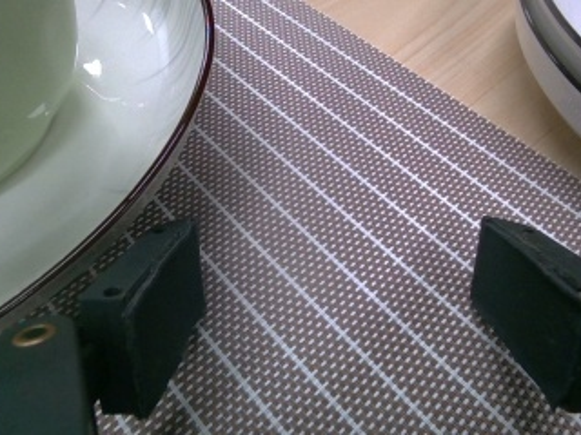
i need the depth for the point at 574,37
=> 9.5cm or so.
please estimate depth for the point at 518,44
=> Somewhere near 15.4cm.
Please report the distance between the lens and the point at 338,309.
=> Approximately 10.3cm.
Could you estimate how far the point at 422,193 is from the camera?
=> 12.0cm from the camera.
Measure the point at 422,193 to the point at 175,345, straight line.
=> My estimate is 8.3cm.
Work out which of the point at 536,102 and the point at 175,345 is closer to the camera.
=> The point at 175,345 is the nearer one.
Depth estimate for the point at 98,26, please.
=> I'd estimate 14.7cm.
